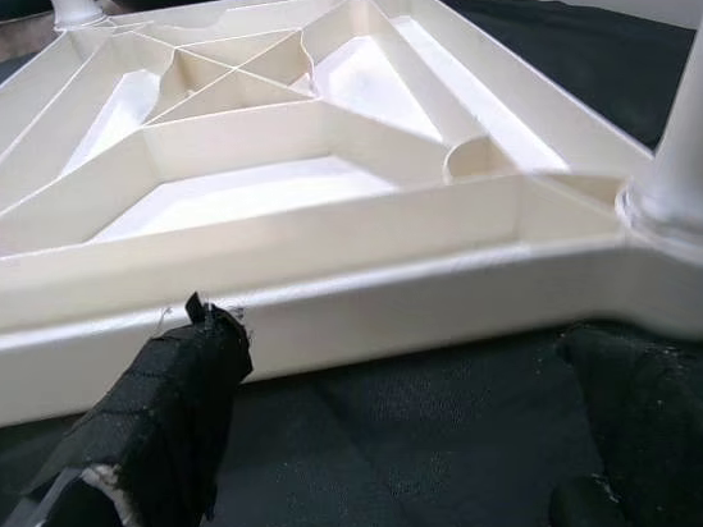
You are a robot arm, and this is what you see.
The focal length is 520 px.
Is it the case that the surface at <612, 466> is closer to the camera than the surface at <205, 60>?
Options: No | Yes
-> Yes
Which is farther from the spot the photo was taken from, the surface at <462, 35> or the surface at <483, 408>?
Options: the surface at <483, 408> | the surface at <462, 35>
-> the surface at <462, 35>
I wonder if the surface at <48, 106> is further away from the camera than the surface at <414, 369>.
Options: Yes | No
-> Yes
What is the depth value of the surface at <273, 198>?
Options: 42 cm | 14 cm | 25 cm
-> 25 cm
What is the direct line distance between the surface at <48, 106> and the surface at <612, 466>?
Options: 35 cm | 60 cm
-> 35 cm
